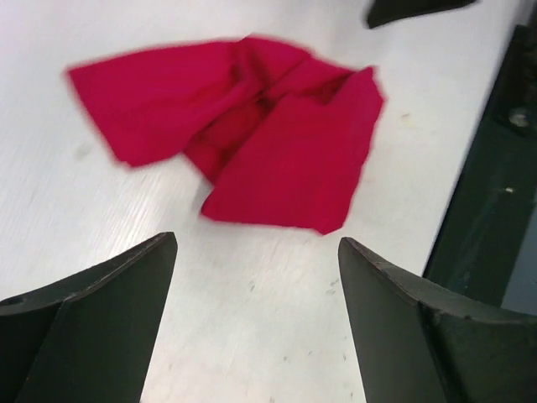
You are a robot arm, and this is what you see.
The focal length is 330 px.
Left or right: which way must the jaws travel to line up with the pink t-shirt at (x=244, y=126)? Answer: left
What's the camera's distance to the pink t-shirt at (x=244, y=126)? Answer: ~35.7 cm
